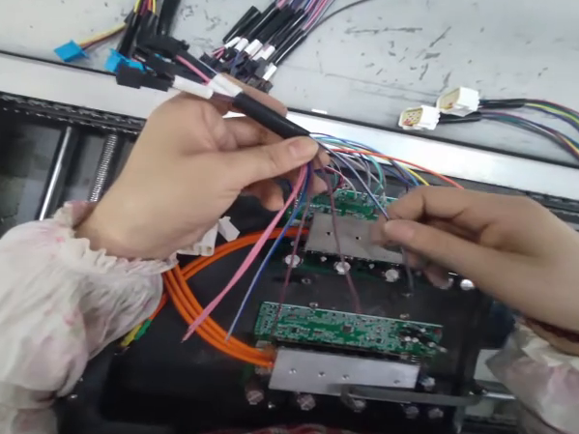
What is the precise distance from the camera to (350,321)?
25.6 centimetres

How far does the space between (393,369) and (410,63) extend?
34.5 centimetres

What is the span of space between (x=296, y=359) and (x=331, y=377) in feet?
0.103

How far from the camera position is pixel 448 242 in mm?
152

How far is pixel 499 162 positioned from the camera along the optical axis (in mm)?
290

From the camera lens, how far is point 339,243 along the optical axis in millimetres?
226

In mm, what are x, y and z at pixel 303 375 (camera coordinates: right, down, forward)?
(9, 155, 215)

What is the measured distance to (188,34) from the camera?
26.8 centimetres

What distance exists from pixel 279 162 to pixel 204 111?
1.82 inches

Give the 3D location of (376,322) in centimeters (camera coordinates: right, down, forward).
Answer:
(7.4, 12.1, 25.9)

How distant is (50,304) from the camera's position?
119 millimetres

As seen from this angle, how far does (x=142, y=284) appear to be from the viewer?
0.155m

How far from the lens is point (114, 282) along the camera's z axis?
5.44 inches

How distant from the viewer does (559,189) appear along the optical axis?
29.2cm

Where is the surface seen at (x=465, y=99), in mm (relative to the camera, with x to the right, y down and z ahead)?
(152, -134, 282)

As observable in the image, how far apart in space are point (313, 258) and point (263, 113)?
6.19 inches

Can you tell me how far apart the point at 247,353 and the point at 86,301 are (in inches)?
5.40
